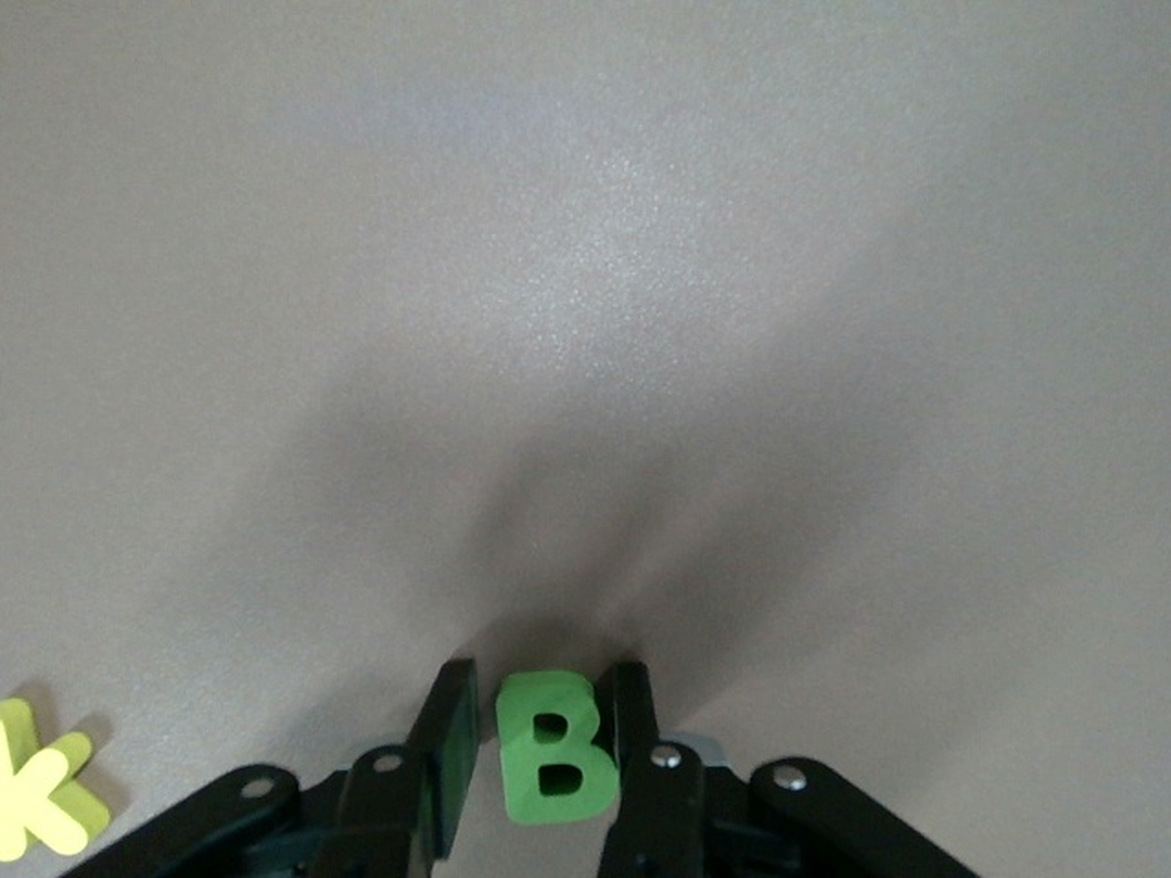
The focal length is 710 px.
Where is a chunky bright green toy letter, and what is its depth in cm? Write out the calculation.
Position in the image: (558, 778)
Edge pixels: (549, 672), (564, 822)
Span in pixels = √((564 - 549)² + (822 - 672)²) = 151 px
Actual span ≈ 3.2 cm
Distance = focal length × actual span / span in pixels = 710 × 3.2 / 151 = 15.0 cm
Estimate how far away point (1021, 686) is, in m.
0.156
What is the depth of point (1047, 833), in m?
0.159
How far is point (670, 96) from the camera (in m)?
0.146
